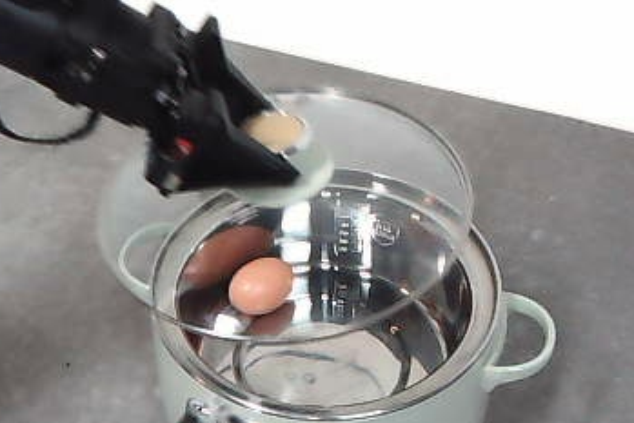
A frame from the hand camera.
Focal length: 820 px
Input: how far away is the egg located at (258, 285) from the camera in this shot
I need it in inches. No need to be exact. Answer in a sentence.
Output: The camera is separated from the egg located at (258, 285) by 25 inches.
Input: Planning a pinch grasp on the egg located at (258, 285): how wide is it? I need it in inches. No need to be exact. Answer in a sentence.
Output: The span of the egg located at (258, 285) from edge to edge is 2 inches.
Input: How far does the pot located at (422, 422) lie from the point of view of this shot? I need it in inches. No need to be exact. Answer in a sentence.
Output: The camera sees the pot located at (422, 422) at a depth of 20 inches.
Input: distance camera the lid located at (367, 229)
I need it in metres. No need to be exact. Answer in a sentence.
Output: Seen from the camera, the lid located at (367, 229) lies at a depth of 0.62 metres.
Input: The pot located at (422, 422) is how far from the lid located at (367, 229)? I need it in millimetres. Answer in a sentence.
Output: distance from the lid located at (367, 229) to the pot located at (422, 422) is roughly 173 millimetres
